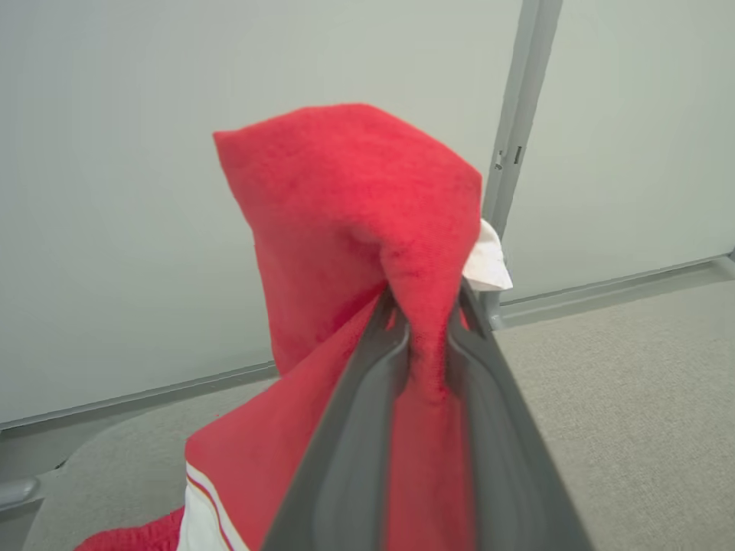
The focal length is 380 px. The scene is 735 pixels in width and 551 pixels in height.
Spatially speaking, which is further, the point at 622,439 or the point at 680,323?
the point at 680,323

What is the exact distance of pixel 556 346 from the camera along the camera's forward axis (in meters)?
0.44

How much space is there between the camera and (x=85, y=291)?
525 millimetres

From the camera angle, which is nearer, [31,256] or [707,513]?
[707,513]

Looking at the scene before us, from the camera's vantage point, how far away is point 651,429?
14.37 inches

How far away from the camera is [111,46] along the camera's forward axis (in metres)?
0.37

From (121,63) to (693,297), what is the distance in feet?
2.60

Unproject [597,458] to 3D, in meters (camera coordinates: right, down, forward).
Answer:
(0.222, 0.178, 0.340)

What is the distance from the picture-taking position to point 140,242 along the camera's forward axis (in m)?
0.50

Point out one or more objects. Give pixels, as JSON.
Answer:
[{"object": "red garment", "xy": [354, 207]}]

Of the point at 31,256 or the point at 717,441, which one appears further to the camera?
the point at 31,256

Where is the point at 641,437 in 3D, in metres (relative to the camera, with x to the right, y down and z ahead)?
(0.285, 0.170, 0.358)

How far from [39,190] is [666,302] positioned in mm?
825

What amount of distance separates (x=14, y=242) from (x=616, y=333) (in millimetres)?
758

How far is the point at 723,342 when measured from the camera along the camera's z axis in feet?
1.48

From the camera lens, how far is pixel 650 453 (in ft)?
1.14

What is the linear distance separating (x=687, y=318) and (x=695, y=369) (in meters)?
0.10

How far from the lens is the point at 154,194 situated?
0.46 meters
